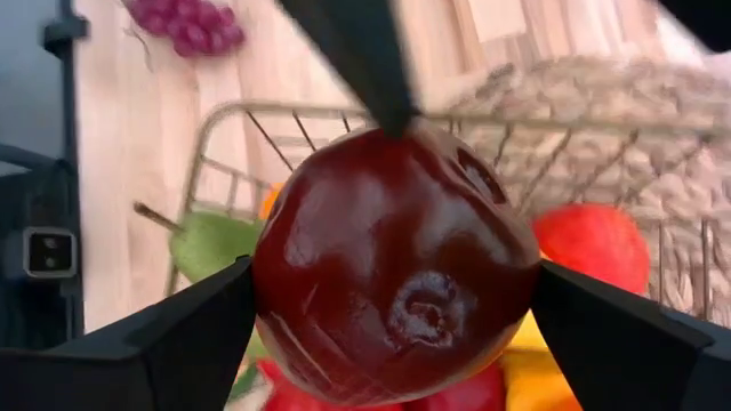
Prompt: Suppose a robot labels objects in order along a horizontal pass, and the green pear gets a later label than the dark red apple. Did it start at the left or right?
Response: right

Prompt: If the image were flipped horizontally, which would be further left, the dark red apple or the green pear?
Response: the dark red apple

